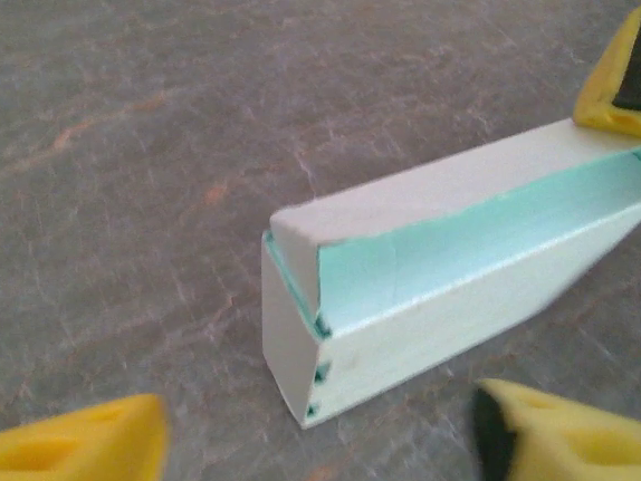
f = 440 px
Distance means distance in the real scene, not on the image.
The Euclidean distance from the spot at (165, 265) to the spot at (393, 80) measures 23.3 cm.
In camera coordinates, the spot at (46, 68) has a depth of 32.7 cm.
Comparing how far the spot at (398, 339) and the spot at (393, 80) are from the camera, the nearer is the spot at (398, 339).
